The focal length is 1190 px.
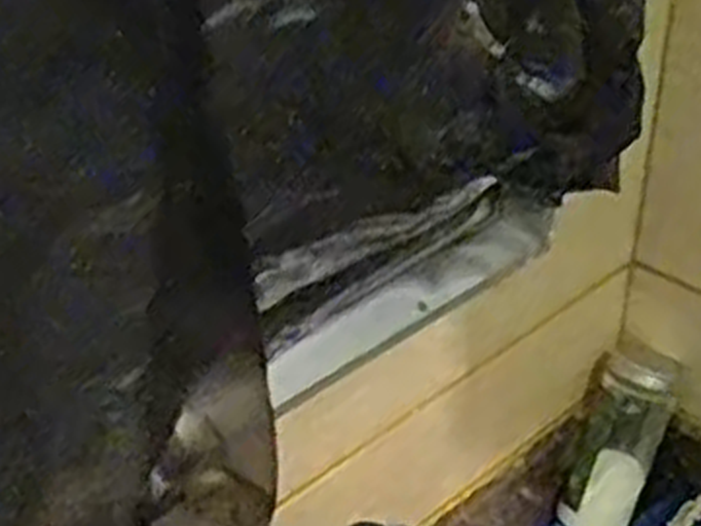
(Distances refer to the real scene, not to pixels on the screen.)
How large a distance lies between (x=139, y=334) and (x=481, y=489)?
1.507ft

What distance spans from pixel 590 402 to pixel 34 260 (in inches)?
23.53

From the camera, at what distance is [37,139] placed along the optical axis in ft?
1.558

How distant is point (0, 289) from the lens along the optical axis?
477 millimetres

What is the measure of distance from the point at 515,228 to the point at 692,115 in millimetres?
199

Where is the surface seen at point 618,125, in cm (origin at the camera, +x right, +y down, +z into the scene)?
(14.8, -7.6, 65.9)

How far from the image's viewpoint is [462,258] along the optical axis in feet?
2.375

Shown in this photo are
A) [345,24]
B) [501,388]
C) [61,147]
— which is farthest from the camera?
[501,388]

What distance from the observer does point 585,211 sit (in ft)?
3.053

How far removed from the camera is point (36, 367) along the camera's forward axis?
488 mm

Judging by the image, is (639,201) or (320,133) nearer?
(320,133)

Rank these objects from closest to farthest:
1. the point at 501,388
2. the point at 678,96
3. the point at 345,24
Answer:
the point at 345,24 < the point at 678,96 < the point at 501,388

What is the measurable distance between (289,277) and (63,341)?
0.154 m

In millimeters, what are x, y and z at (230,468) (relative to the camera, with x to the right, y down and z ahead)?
(-59, 101, 584)

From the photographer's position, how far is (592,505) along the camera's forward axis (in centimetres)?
96.7

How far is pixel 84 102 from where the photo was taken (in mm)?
480

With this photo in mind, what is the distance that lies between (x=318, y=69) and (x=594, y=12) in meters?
0.155

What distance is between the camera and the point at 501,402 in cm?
97.4

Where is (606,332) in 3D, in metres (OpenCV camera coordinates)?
(0.206, 0.056, 0.958)

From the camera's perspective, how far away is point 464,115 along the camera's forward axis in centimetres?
63.3

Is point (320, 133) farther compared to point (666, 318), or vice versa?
point (666, 318)

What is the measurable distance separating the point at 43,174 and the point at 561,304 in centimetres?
56.3

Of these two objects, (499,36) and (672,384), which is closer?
(499,36)
